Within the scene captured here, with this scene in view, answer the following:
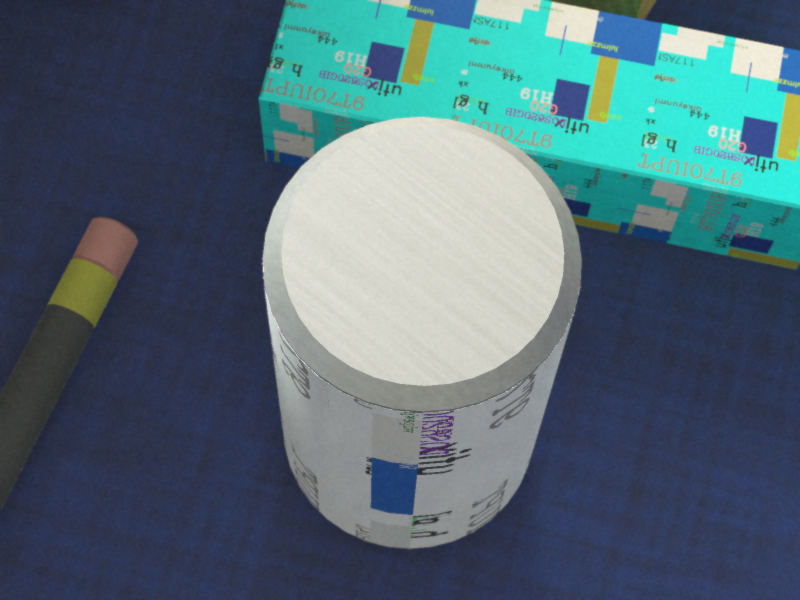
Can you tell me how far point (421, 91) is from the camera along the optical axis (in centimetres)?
48.2

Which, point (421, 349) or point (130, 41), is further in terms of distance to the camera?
point (130, 41)

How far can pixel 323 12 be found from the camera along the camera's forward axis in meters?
0.49

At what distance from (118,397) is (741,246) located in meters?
0.17

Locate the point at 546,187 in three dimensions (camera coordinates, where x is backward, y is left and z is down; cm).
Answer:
(-38.2, -3.1, -2.3)

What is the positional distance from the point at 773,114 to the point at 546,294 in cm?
13.8

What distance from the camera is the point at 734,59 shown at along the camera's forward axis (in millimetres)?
488

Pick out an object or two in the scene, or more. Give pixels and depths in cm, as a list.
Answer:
- can [417, 325]: 36.9 cm

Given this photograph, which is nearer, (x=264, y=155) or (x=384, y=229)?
(x=384, y=229)

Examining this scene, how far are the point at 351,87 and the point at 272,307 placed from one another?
0.12 meters

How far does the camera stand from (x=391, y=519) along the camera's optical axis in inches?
17.57

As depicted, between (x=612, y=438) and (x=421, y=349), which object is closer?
(x=421, y=349)

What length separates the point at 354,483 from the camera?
0.43 m

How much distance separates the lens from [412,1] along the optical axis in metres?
0.49

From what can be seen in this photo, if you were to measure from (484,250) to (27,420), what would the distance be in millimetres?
156

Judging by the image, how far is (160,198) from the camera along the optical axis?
0.51 metres

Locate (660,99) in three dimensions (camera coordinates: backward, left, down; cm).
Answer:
(-48.3, -6.9, -5.3)

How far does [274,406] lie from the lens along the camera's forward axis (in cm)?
49.0
